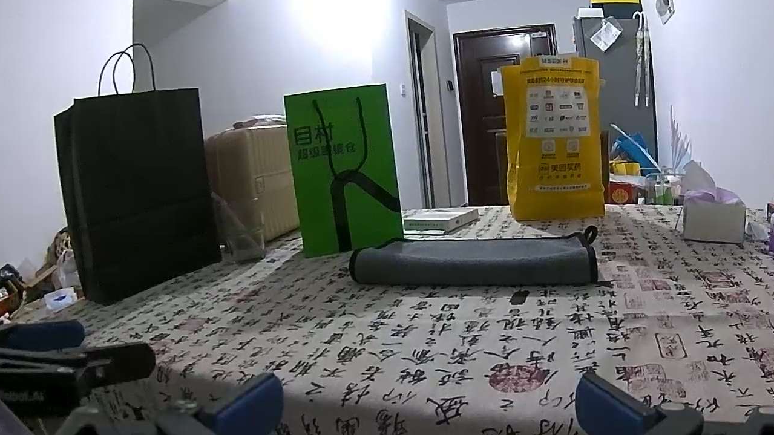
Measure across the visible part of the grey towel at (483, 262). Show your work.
Actual span ~ 28.9 cm
Endpoints: (350, 272), (594, 254)
Span in the image = sqrt((594 - 350)**2 + (272 - 254)**2) = 245 px
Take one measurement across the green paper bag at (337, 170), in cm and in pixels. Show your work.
Actual span ~ 16.7 cm
Endpoints: (293, 176), (395, 164)
Span in the image = sqrt((395 - 293)**2 + (176 - 164)**2) = 103 px
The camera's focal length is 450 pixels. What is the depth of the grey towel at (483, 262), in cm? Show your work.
Depth = focal length * actual span / span in the image = 450 * 28.9 / 245 = 53.1 cm
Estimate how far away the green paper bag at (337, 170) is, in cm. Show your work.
Depth = focal length * actual span / span in the image = 450 * 16.7 / 103 = 73.0 cm
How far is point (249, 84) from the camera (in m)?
3.247
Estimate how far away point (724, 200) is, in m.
0.572
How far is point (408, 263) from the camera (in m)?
0.530
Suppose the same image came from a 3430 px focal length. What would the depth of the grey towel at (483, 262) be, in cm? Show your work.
Depth = focal length * actual span / span in the image = 3430 * 28.9 / 245 = 404.6 cm
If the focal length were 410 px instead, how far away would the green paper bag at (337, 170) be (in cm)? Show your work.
Depth = focal length * actual span / span in the image = 410 * 16.7 / 103 = 66.5 cm
